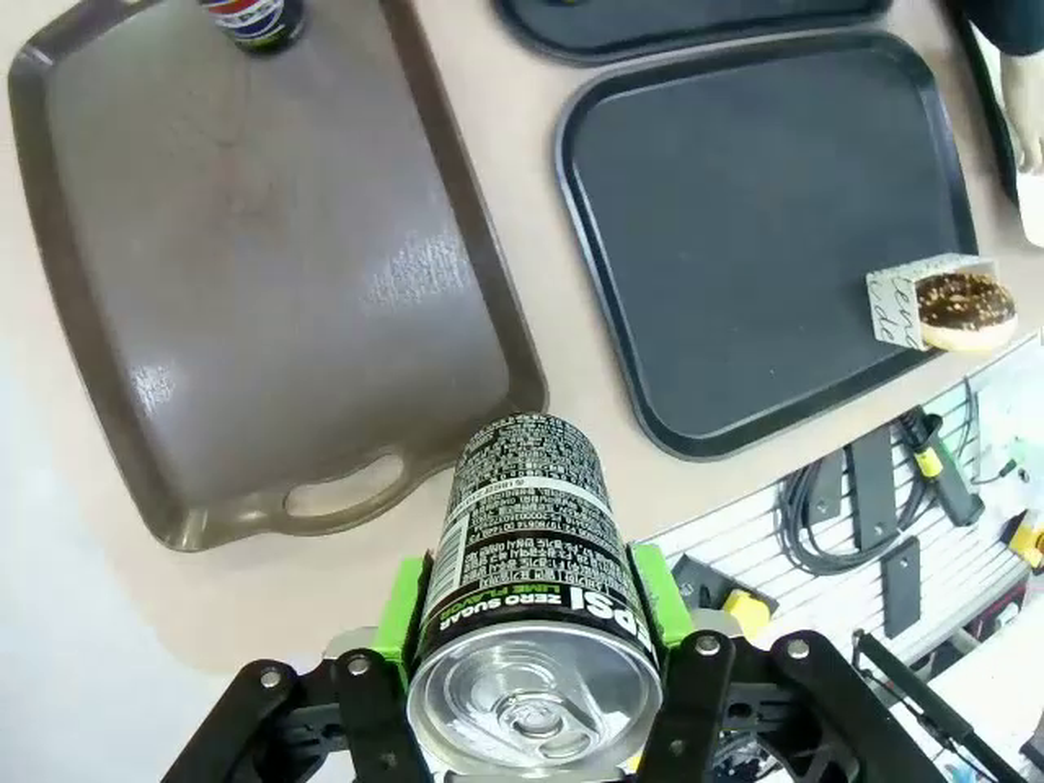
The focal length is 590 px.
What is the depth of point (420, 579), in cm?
12.8
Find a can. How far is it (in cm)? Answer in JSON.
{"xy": [539, 676], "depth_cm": 9.7}
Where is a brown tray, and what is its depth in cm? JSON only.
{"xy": [281, 286], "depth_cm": 33.1}
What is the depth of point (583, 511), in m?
0.131
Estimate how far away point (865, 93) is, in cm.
35.1
